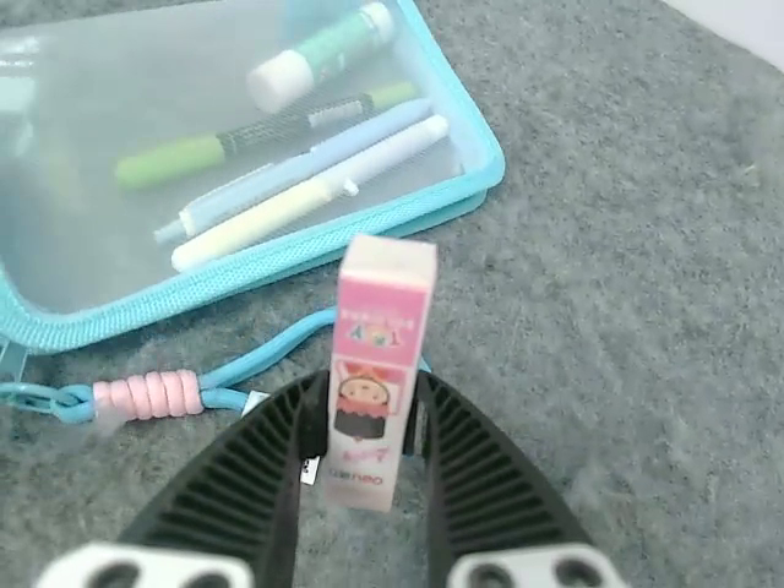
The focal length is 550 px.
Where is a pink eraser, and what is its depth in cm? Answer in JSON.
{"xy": [384, 308], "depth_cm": 10.3}
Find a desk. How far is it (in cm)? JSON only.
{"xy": [638, 245], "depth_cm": 27.7}
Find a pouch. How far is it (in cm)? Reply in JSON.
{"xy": [147, 110], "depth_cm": 23.1}
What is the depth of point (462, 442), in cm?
10.3
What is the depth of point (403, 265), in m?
0.103
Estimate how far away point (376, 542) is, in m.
0.186
